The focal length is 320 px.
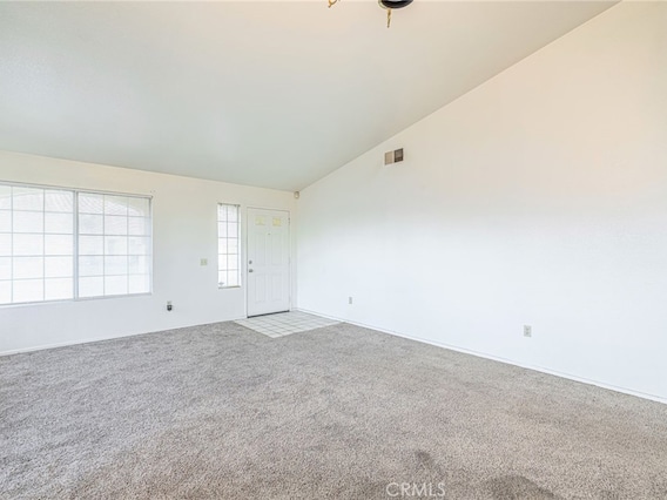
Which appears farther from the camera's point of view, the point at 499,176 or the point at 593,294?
the point at 499,176

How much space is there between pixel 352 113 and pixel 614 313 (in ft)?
11.1

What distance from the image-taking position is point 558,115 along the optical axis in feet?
10.4

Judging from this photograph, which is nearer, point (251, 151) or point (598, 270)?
point (598, 270)

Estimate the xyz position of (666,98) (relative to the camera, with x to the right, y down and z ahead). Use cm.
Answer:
(274, -125, 260)

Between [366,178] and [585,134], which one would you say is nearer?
[585,134]

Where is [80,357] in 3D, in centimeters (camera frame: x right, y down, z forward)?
(-290, 123, 373)

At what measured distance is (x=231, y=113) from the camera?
3620mm

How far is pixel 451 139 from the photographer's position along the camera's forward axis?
4004 millimetres

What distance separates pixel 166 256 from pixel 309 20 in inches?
153

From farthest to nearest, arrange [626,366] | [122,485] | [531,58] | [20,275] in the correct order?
[20,275]
[531,58]
[626,366]
[122,485]

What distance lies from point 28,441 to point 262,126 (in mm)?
3504

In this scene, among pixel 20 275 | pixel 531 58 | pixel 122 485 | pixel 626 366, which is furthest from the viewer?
pixel 20 275

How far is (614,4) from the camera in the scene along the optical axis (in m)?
2.79

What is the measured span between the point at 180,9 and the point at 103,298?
3.80 metres

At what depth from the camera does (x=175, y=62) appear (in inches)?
110

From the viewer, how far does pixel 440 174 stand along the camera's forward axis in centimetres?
413

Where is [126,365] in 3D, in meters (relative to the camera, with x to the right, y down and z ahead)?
(-2.22, 1.24, 3.49)

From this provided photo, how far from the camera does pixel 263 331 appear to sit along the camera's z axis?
16.1ft

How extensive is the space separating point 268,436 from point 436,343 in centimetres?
268

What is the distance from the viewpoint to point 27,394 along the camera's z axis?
9.18 ft

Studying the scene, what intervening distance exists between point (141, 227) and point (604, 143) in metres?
5.71

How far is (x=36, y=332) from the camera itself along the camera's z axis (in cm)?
400
